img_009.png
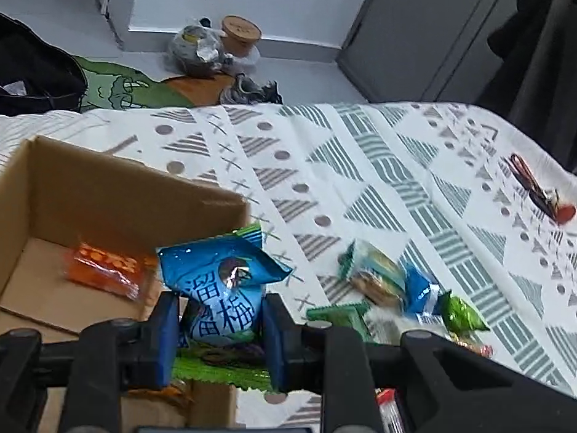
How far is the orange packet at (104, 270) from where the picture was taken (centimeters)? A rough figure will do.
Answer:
Depth: 31 cm.
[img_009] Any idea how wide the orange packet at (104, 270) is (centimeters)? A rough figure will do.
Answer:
Approximately 3 cm.
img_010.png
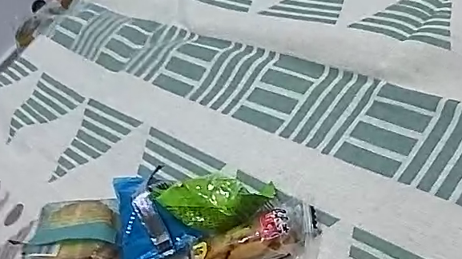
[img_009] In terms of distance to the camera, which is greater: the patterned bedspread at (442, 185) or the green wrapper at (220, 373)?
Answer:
The patterned bedspread is more distant.
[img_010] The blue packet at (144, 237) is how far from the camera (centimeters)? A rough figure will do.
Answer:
That's 31 cm.
